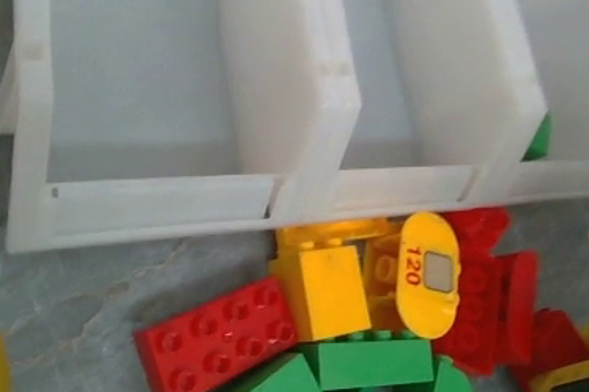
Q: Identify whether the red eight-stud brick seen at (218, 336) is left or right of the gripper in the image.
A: The red eight-stud brick seen at (218, 336)? left.
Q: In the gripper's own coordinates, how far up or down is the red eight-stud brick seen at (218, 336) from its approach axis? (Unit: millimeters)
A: Move 119 millimeters down.
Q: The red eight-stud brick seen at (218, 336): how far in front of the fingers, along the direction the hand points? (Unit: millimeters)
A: 123 millimeters ahead.
